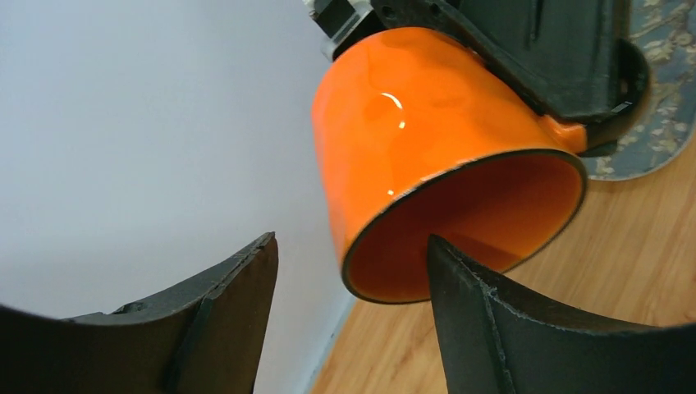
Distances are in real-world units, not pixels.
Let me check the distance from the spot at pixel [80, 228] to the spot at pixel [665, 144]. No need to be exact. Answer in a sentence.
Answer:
The distance of the spot at pixel [80, 228] from the spot at pixel [665, 144] is about 57 cm.
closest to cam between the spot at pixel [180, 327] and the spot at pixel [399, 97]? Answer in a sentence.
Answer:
Out of the spot at pixel [180, 327] and the spot at pixel [399, 97], closest to the camera is the spot at pixel [180, 327].
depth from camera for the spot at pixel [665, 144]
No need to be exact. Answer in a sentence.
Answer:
Measured from the camera, the spot at pixel [665, 144] is 29 cm away.
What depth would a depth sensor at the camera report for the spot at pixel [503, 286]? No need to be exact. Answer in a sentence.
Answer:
Seen from the camera, the spot at pixel [503, 286] lies at a depth of 9 cm.
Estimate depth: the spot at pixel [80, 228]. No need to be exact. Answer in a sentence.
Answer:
The scene depth at the spot at pixel [80, 228] is 39 cm.
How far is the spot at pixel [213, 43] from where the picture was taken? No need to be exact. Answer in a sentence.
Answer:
The range from the camera to the spot at pixel [213, 43] is 42 cm.
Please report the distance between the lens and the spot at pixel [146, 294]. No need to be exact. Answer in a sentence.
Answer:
The spot at pixel [146, 294] has a depth from the camera of 43 cm.
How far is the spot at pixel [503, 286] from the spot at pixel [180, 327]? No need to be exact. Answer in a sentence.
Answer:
Measured in 3D, the distance from the spot at pixel [503, 286] to the spot at pixel [180, 327] is 8 cm.
